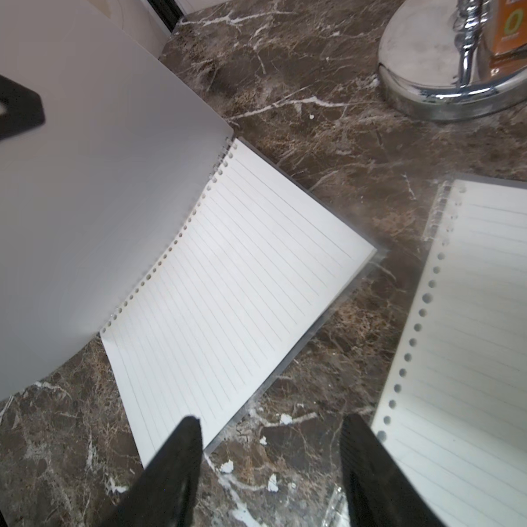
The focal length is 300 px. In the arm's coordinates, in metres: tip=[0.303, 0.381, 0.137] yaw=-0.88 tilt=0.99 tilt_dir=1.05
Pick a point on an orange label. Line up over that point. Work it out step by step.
Orange label: pixel (526, 22)
Where the gripper would land: (360, 420)
Error right in the image ≈ 0.140 m
Error up in the image ≈ 0.212 m
Image right, in the arm's axes = (cos(yaw), sin(yaw)) = (cos(-0.88), sin(-0.88)) = (0.637, -0.771)
Image up, in the arm's axes = (-sin(yaw), cos(yaw)) = (0.771, 0.637)
Move = error right * image right + error up * image up = 0.140 * (0.637, -0.771) + 0.212 * (0.771, 0.637) = (0.253, 0.027) m
New position = tip + move = (0.303, 0.381) + (0.253, 0.027) = (0.556, 0.408) m
Distance to move = sqrt(0.253^2 + 0.027^2) = 0.254 m
Lined up already (within 0.02 m)? 0.254 >= 0.02, so no
